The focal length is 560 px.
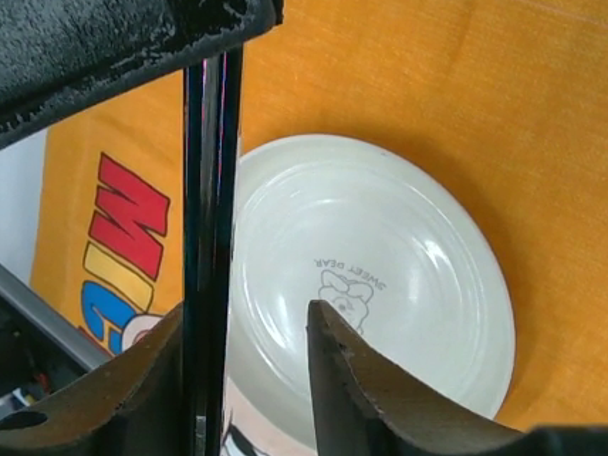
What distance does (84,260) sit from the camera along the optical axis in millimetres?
454

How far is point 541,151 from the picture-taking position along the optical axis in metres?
0.256

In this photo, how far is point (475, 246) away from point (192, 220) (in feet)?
0.635

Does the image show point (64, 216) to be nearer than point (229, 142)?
No

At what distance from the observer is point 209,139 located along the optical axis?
8.7 centimetres

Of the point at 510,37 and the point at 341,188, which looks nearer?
the point at 510,37

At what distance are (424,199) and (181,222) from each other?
0.584ft

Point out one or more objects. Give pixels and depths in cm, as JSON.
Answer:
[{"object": "thin dark strip", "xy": [212, 243], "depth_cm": 9.6}]

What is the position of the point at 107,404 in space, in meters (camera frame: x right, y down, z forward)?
(-0.029, 0.026, 0.079)

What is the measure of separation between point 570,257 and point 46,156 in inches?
15.22

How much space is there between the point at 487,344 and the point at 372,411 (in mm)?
217

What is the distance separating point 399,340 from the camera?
1.045ft

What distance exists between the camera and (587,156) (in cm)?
24.8

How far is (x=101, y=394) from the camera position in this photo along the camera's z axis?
83 millimetres

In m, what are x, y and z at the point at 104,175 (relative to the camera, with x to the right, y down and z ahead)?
(-0.152, -0.040, 0.414)

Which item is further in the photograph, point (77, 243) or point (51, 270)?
point (51, 270)

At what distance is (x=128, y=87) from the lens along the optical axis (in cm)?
7.0

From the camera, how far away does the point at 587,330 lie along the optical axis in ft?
0.879
